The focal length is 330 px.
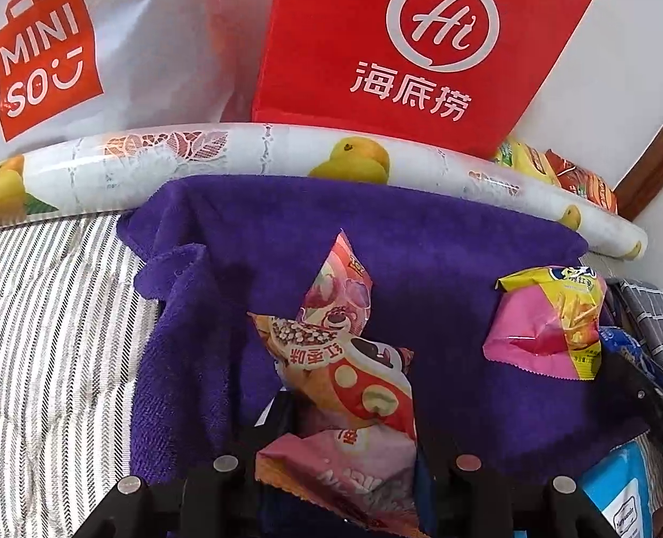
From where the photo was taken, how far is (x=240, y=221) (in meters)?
0.189

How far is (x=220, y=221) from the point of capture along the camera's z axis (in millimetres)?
183

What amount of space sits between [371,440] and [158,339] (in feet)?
0.269

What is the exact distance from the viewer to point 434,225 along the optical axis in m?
0.234

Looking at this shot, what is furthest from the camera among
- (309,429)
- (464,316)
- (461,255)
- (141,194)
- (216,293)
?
(461,255)

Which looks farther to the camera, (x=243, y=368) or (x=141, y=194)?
(x=141, y=194)

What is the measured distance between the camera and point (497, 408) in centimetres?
16.4

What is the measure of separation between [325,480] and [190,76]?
0.781 feet

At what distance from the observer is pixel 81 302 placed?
14.9cm

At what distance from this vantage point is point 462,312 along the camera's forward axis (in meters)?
0.206

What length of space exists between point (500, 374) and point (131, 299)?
0.226 m

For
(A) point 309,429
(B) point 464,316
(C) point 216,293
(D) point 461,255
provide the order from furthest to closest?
(D) point 461,255 > (B) point 464,316 > (C) point 216,293 > (A) point 309,429

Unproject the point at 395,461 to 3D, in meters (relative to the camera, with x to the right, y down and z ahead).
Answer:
(0.017, 0.050, 0.075)

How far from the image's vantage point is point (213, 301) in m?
0.136

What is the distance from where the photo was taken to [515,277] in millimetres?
201

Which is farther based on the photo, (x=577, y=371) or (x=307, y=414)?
(x=577, y=371)

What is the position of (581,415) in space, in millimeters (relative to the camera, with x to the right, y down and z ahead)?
(182, 99, 170)

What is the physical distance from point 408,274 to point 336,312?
8.0 cm

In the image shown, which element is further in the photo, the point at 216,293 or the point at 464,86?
the point at 464,86

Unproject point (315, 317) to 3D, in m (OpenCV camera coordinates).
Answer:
(-0.008, 0.023, 0.154)

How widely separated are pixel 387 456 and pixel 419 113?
0.805 feet

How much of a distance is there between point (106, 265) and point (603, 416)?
1.181 ft

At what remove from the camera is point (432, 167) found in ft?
0.723
